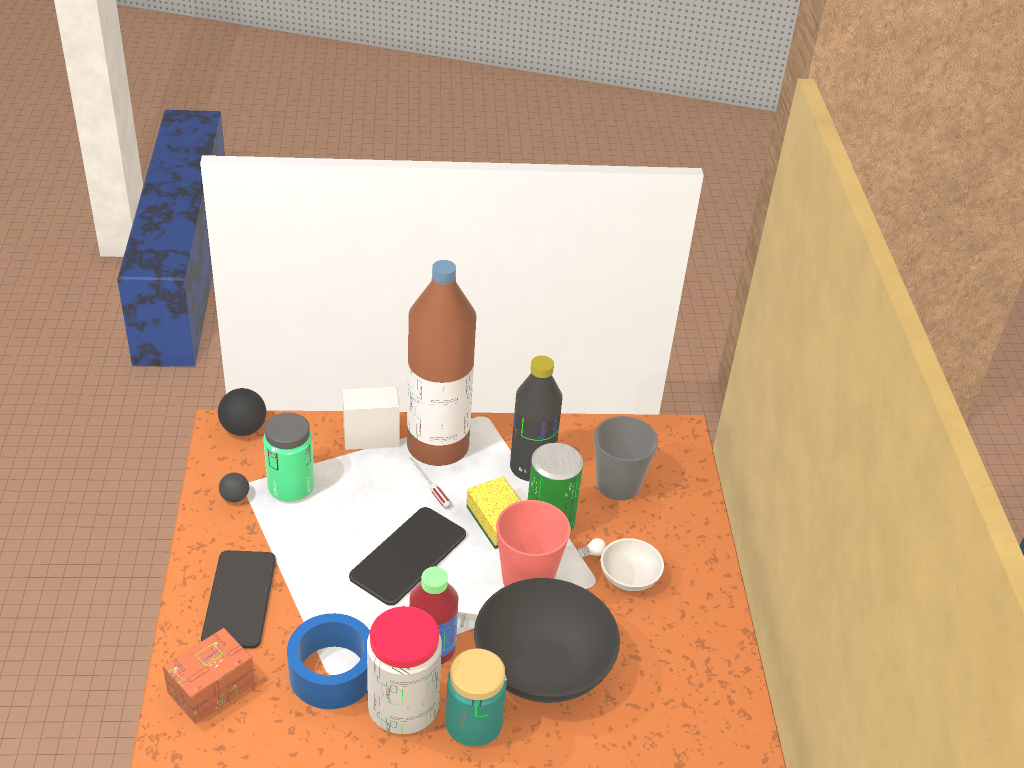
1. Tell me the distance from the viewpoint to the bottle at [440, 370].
Close to 1.72 meters.
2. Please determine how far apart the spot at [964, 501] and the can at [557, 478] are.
0.65 meters or so.
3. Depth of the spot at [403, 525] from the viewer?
It's about 1.74 meters away.
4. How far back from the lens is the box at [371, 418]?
I'd say 1.81 meters.
